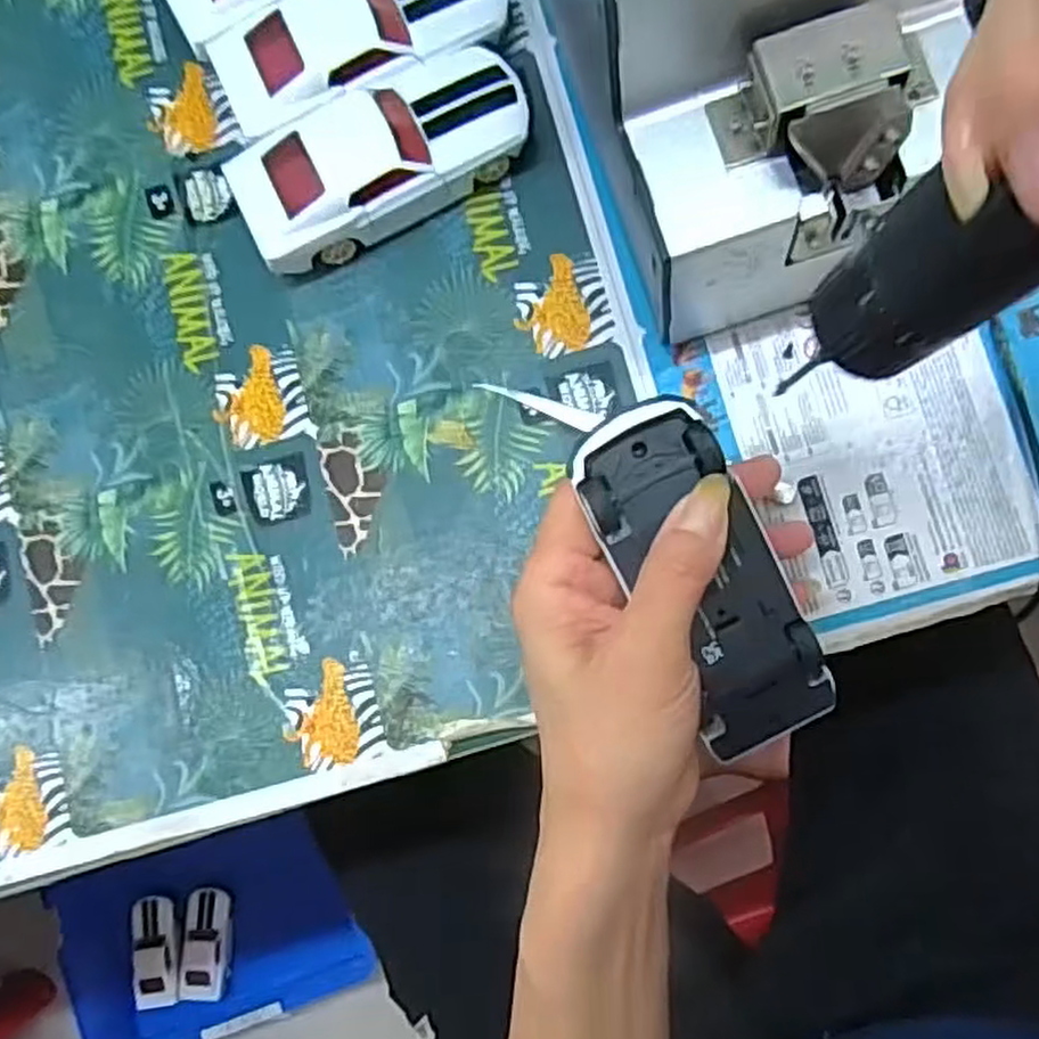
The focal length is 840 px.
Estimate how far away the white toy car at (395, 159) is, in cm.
36.4
